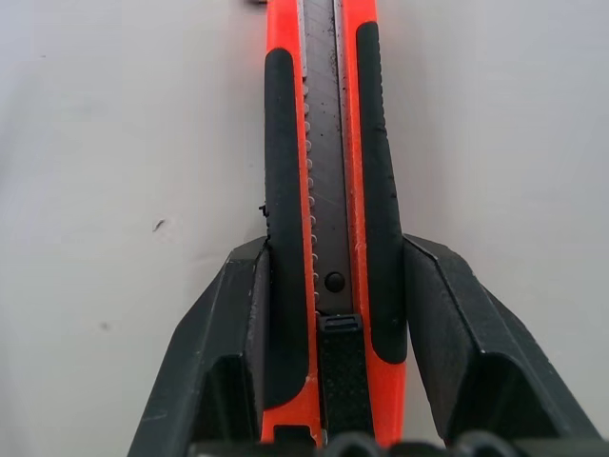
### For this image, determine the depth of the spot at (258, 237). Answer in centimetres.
Around 10 centimetres

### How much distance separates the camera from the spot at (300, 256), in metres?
Around 0.09 metres

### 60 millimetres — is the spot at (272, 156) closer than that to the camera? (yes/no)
No

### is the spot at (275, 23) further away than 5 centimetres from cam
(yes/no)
Yes

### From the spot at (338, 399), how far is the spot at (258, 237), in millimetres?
Around 44 millimetres

